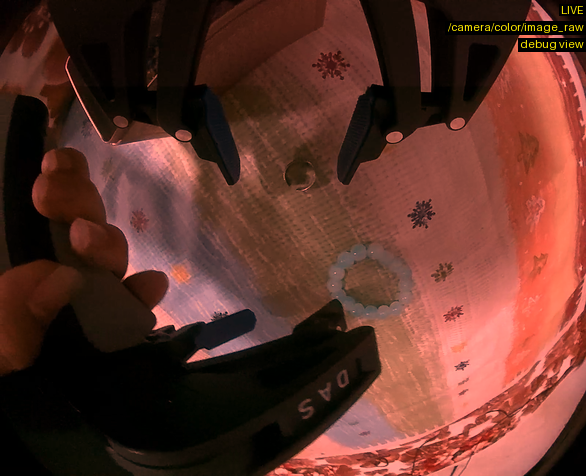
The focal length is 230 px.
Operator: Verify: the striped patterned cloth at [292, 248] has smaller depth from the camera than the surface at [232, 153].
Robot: no
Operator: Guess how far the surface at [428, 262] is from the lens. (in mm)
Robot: 150 millimetres
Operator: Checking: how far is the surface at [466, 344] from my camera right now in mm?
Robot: 176 millimetres
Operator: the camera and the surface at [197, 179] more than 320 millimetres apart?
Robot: no
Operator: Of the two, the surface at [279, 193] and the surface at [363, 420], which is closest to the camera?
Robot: the surface at [279, 193]
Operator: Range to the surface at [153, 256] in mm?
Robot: 178 millimetres
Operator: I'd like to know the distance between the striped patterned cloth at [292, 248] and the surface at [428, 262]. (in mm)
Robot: 107 millimetres
